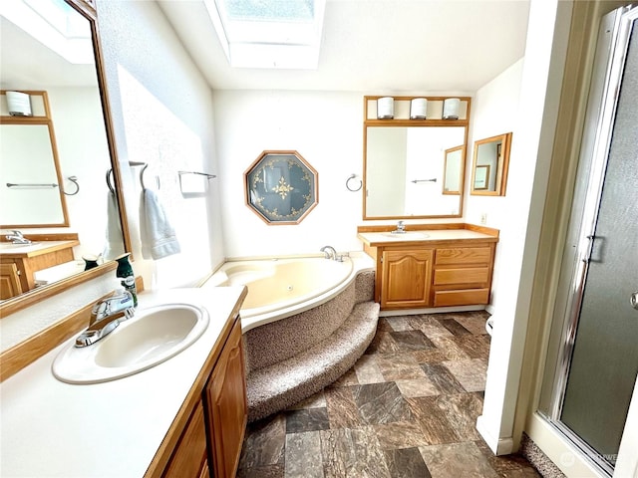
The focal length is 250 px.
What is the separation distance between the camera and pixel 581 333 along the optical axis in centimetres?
105

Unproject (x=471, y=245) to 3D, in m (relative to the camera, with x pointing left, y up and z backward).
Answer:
(-1.54, -0.07, -2.53)

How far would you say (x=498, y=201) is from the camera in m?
2.48

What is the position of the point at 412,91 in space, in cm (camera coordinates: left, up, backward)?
(-101, 161, -271)

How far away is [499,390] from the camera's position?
1.22m

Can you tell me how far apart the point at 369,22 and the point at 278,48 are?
81 cm

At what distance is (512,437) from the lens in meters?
1.26

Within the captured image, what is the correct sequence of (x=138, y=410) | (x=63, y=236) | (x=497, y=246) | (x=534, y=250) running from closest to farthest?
(x=138, y=410)
(x=63, y=236)
(x=534, y=250)
(x=497, y=246)

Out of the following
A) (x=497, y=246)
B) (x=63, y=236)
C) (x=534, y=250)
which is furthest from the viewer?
(x=497, y=246)

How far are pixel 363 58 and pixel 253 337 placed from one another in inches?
91.6

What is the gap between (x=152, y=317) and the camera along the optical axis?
3.46 ft

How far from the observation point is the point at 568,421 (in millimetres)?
1113

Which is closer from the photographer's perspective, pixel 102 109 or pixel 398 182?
pixel 102 109

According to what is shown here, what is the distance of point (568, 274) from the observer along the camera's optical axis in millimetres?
1050

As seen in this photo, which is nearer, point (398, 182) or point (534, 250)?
point (534, 250)

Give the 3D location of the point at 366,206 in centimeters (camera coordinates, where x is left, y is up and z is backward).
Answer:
(-55, 38, -291)

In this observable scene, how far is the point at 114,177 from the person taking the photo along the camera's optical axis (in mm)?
1139

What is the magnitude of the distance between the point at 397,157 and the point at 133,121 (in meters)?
2.44

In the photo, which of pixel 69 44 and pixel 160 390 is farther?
pixel 69 44

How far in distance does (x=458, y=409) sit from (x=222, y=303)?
155cm

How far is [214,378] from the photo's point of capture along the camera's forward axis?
0.83m

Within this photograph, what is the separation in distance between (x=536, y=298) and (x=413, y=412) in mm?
979

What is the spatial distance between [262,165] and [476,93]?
2.49 meters
